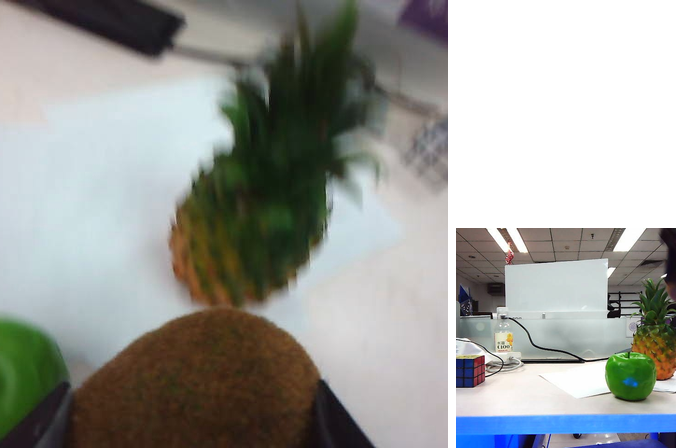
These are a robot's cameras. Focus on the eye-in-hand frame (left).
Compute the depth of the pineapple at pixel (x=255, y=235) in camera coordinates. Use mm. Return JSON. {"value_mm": 232}
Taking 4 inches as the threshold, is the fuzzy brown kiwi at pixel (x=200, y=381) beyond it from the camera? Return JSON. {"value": false}
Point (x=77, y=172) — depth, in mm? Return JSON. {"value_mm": 365}
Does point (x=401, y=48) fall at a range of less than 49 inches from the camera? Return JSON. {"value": true}
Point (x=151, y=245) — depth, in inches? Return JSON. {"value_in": 13.5}
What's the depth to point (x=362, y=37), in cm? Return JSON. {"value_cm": 53.3}
